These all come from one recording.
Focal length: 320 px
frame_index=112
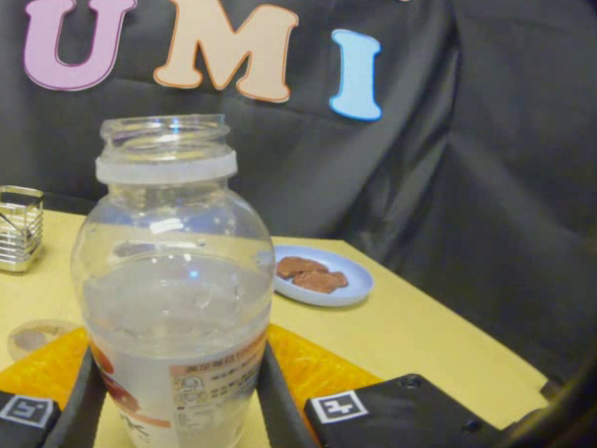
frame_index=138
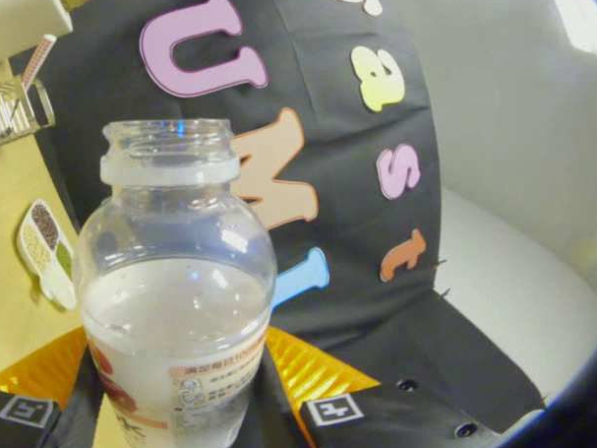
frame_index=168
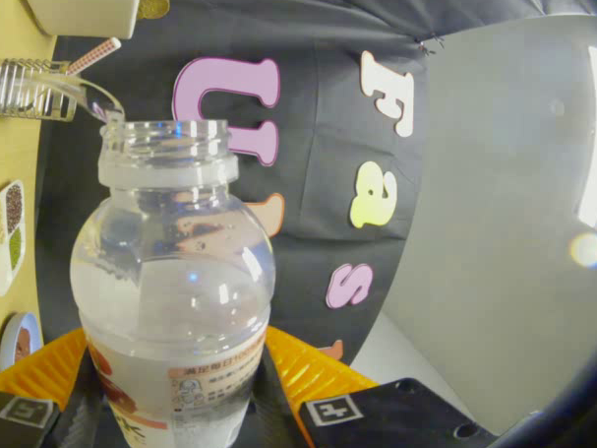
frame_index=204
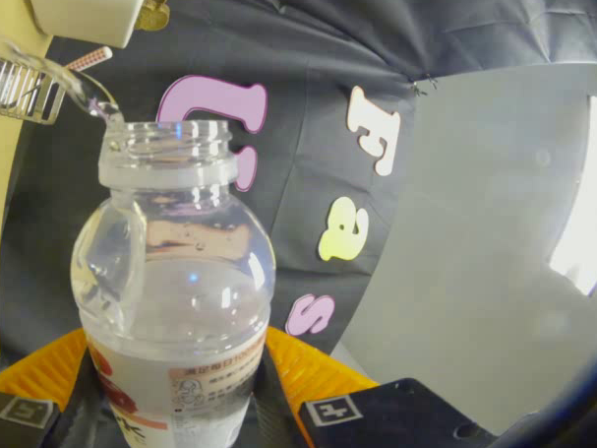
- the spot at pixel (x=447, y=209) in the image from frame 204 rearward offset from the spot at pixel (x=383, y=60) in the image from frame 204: 24 cm
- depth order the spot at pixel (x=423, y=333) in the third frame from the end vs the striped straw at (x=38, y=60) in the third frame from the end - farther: the spot at pixel (x=423, y=333) in the third frame from the end
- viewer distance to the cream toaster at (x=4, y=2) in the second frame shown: 16 cm
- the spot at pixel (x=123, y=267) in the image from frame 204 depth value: 8 cm
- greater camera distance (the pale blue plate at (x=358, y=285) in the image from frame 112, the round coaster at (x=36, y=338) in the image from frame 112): the pale blue plate
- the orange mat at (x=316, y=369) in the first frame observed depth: 11 cm
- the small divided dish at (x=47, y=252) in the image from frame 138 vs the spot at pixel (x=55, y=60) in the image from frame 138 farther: the spot at pixel (x=55, y=60) in the image from frame 138
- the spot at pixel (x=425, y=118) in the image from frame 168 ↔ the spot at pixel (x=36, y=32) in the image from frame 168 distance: 145 cm
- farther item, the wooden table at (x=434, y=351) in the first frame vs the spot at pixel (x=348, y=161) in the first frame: the spot at pixel (x=348, y=161) in the first frame
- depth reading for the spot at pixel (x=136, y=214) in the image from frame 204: 8 cm
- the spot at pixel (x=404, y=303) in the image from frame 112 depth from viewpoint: 49 cm
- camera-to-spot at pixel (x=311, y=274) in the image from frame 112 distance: 48 cm
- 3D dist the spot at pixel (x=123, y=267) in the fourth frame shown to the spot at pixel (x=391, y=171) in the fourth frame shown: 137 cm
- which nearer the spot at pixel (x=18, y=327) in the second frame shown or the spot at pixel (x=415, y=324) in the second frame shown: the spot at pixel (x=18, y=327) in the second frame shown
